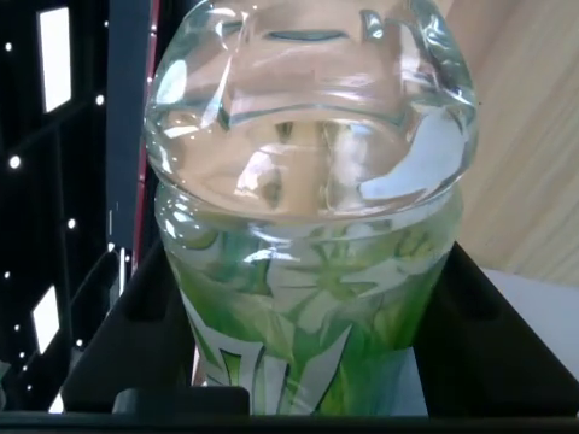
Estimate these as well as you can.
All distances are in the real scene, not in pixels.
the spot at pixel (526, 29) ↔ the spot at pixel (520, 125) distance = 7.5 cm
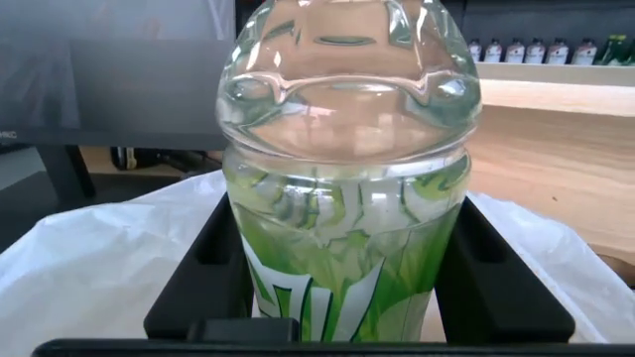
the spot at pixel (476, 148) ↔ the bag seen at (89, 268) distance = 35.4 cm
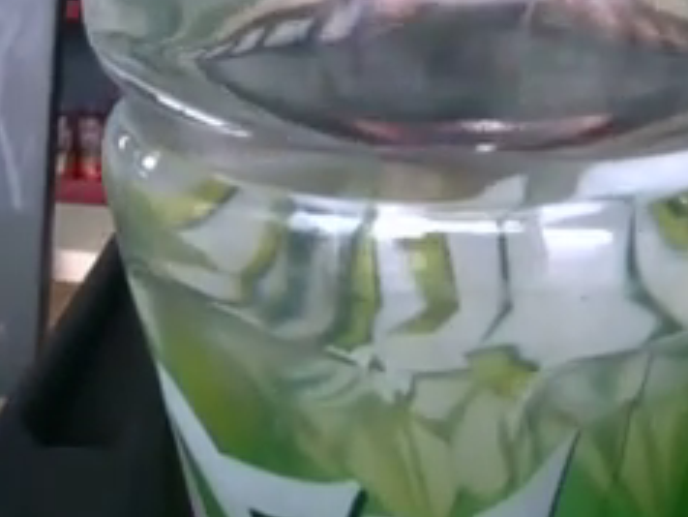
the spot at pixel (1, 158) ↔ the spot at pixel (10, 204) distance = 2.6 cm
